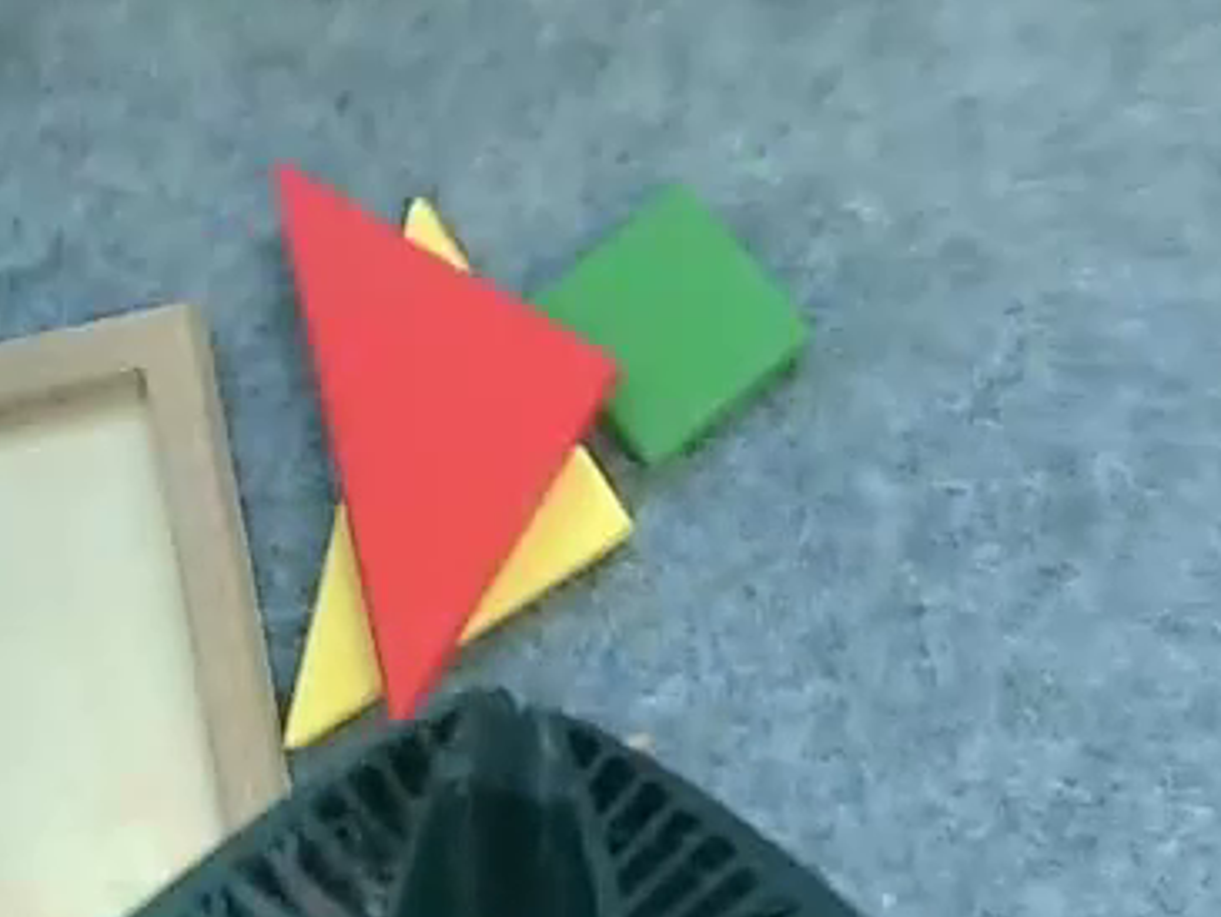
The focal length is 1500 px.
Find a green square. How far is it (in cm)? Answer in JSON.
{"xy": [697, 326], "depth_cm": 25.0}
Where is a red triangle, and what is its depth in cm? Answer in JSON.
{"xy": [459, 399], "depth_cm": 24.3}
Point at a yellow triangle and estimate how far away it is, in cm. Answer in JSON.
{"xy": [580, 527], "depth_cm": 24.6}
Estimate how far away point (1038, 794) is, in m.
0.24
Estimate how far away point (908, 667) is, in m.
0.25
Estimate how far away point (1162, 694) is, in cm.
24.3
